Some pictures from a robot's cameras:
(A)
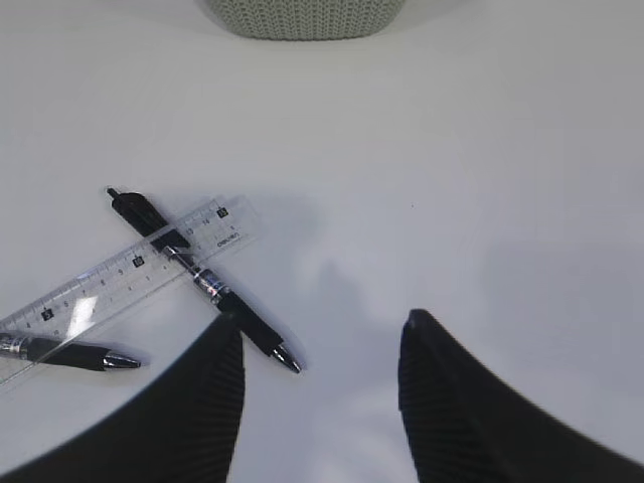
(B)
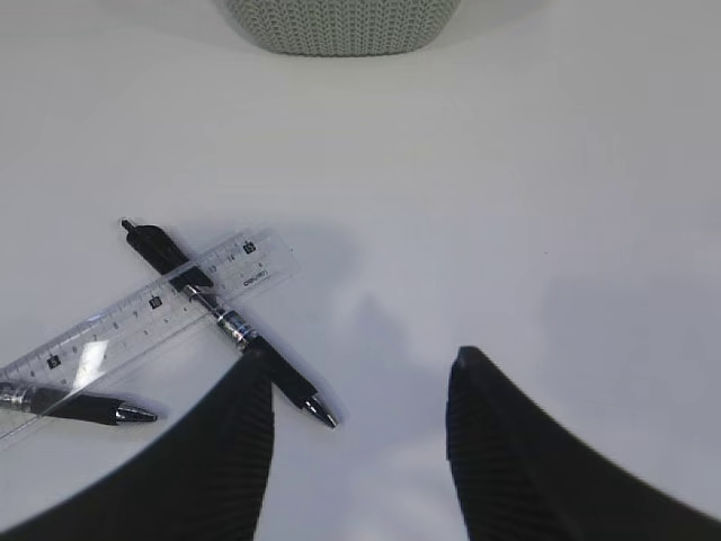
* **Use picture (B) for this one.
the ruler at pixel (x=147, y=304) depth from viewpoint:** 26.1 cm.
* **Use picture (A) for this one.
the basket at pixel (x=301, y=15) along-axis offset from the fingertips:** 22.0 cm.
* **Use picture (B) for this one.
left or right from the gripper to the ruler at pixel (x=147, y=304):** Left.
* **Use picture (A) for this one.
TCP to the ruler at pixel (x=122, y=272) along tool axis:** 12.6 cm.
